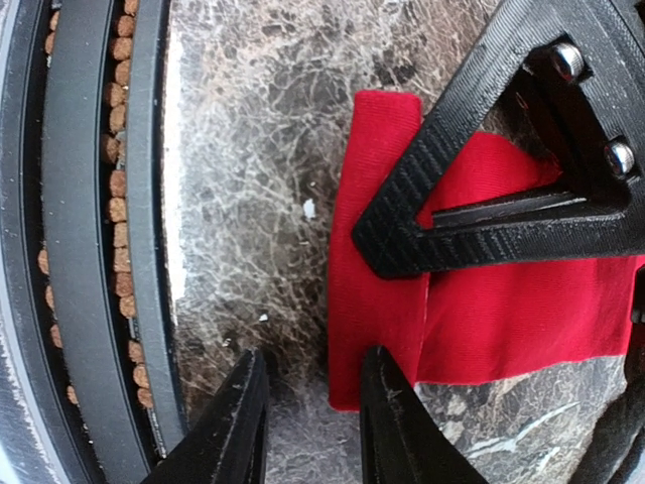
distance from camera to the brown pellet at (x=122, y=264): 9.3 cm
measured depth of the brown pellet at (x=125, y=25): 8.4 cm
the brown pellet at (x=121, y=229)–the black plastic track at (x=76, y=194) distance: 1.8 cm
